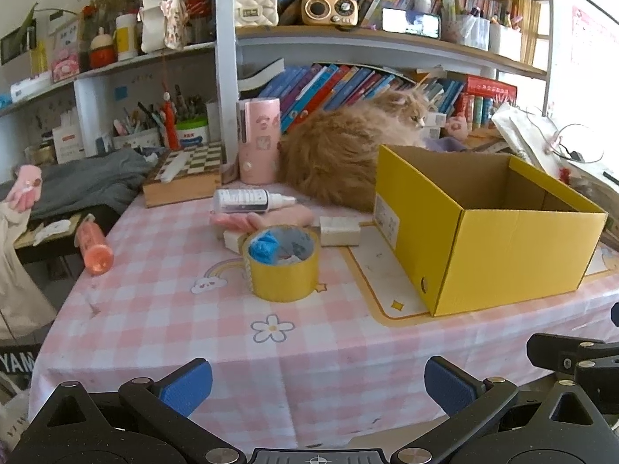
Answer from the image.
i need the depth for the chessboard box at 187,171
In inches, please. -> 21.8 inches.
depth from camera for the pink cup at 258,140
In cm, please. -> 56.1 centimeters.
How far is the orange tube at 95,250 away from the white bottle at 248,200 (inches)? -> 8.7 inches.
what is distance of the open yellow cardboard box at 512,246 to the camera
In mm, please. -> 279 millimeters.
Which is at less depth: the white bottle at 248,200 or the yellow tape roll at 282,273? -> The yellow tape roll.
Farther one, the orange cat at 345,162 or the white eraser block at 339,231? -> The orange cat.
